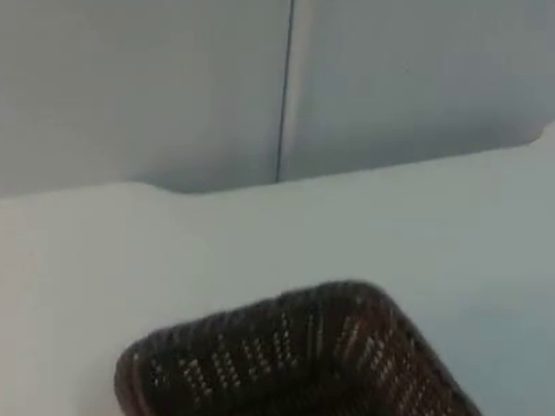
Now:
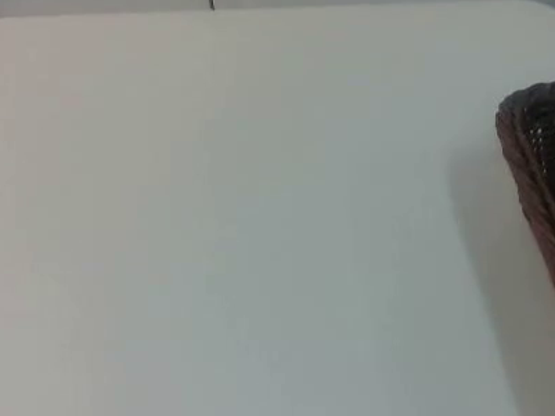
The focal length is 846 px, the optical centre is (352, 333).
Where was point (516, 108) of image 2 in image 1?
[134, 368]
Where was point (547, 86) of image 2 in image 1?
[166, 332]
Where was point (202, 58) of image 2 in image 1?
out of view
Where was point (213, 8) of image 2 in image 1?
out of view
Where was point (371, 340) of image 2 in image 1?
out of view
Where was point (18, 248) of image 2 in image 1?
out of view
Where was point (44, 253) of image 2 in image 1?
out of view
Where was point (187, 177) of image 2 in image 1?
out of view
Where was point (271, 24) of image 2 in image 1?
out of view
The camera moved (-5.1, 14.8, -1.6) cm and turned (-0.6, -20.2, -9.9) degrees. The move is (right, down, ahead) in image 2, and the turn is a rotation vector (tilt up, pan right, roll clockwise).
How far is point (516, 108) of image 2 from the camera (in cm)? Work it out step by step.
Same point in image 1: (134, 368)
Lens distortion: small
Corrected for the turn = (134, 368) rotated by (0.6, 20.2, 9.9) degrees = (434, 347)
Parallax in y = 347 − 108 = 239 px
Pixels from centre = 347 − 333 = 14 px
Depth = (focal length × move down − pixels from centre × move ahead) ÷ parallax = (846 × 14.8 − 14 × (-1.6)) ÷ 239 = (12520.8 − (-22.4)) ÷ 239 = 12543.2 ÷ 239 = 52.5 cm
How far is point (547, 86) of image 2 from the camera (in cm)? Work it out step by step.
Same point in image 1: (166, 332)
Lens distortion: small
Corrected for the turn = (166, 332) rotated by (0.6, 20.2, 9.9) degrees = (470, 317)
Parallax in y = 317 − 86 = 231 px
Pixels from centre = 317 − 333 = -16 px
Depth = (focal length × move down − pixels from centre × move ahead) ÷ parallax = (846 × 14.8 − (-16) × (-1.6)) ÷ 231 = (12520.8 − 25.6) ÷ 231 = 12495.2 ÷ 231 = 54.1 cm
